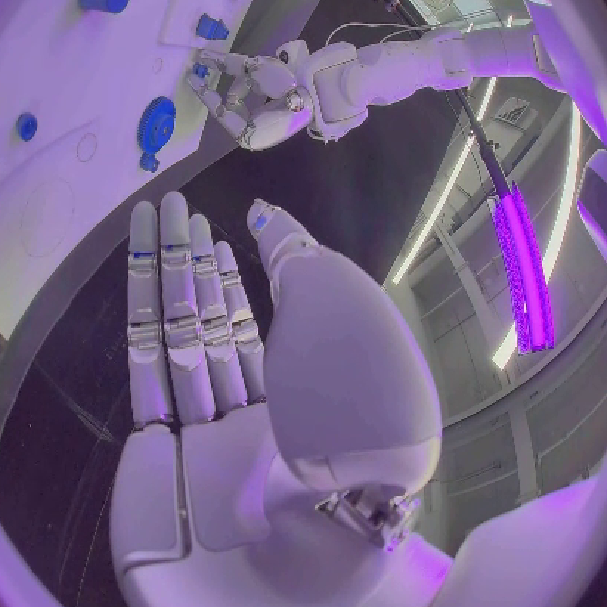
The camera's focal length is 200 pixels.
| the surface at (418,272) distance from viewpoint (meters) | 2.76 |
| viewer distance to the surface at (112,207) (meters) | 0.17 |
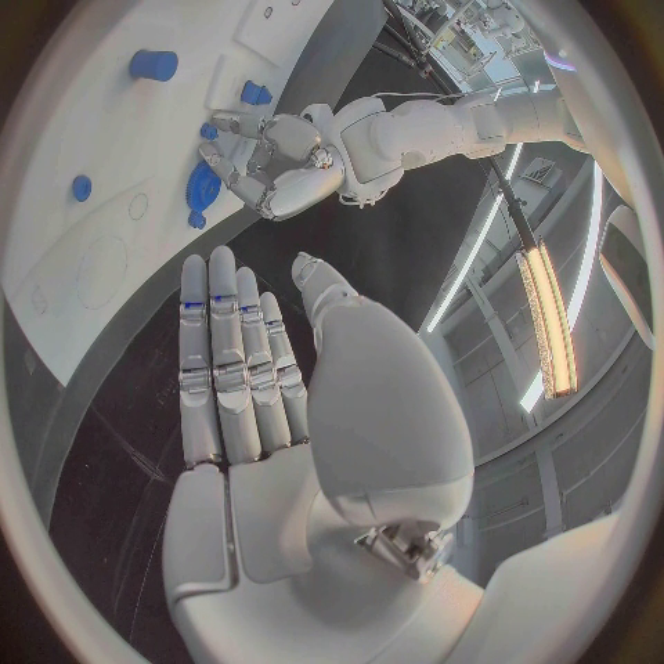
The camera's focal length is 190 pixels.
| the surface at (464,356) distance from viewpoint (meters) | 2.28 |
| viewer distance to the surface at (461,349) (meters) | 2.42 |
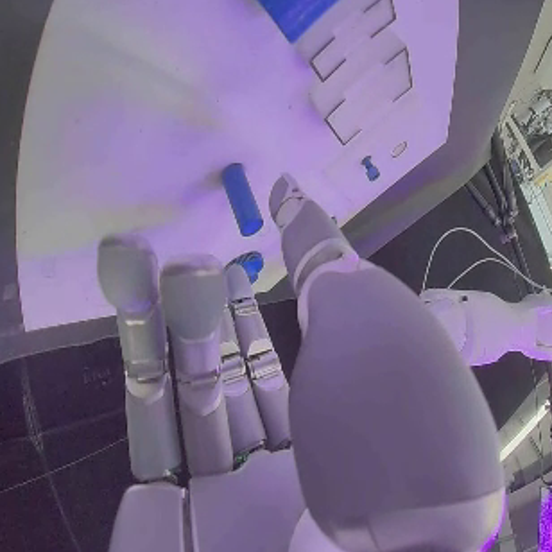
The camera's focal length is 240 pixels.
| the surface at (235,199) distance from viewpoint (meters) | 0.15 |
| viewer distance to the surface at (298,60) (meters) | 0.12 |
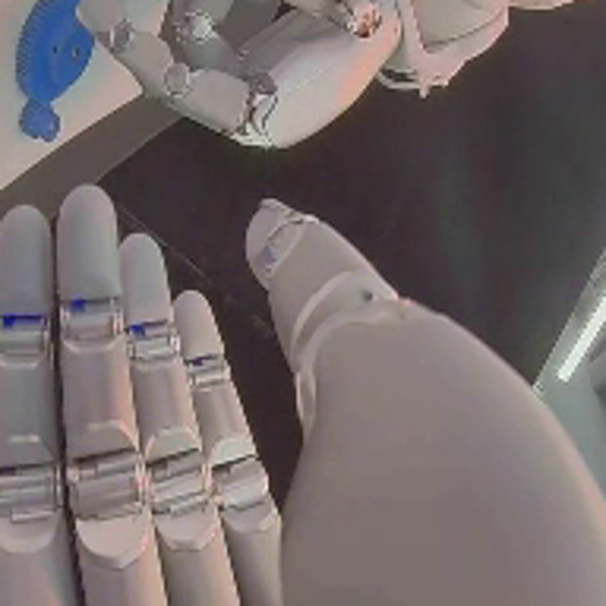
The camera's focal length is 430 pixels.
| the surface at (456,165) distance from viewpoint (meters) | 0.98 |
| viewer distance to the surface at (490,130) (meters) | 0.96 |
